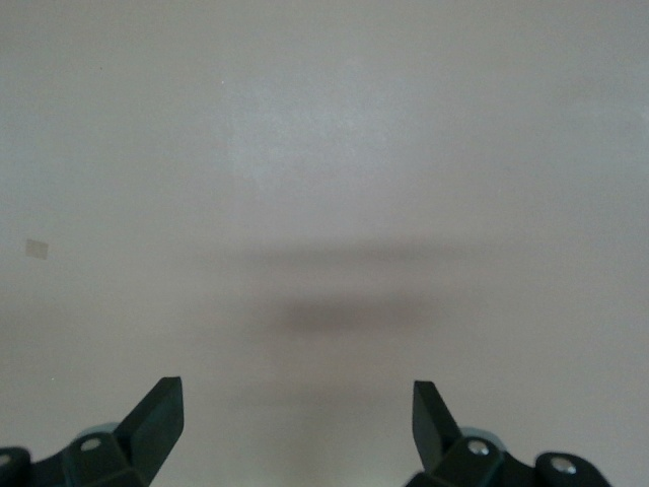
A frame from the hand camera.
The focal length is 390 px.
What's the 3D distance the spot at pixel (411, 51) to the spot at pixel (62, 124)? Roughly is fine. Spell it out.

eighteen inches

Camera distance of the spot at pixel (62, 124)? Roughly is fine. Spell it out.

twenty inches

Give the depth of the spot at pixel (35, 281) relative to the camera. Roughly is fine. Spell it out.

twenty-one inches

